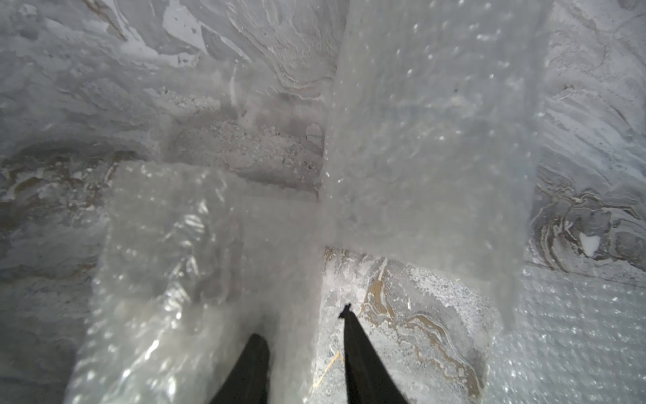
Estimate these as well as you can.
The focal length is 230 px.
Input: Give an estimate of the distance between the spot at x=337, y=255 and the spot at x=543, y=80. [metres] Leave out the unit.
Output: 0.23
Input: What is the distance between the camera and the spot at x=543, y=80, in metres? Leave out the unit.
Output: 0.20
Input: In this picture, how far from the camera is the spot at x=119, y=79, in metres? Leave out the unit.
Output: 0.14
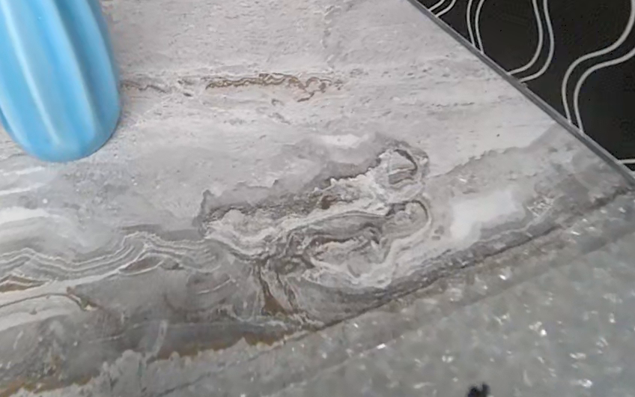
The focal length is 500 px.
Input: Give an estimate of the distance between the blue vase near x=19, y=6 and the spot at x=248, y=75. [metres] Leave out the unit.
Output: 0.13
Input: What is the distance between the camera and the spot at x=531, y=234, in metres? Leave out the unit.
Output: 0.22
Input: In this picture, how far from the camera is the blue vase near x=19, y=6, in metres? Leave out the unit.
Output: 0.16
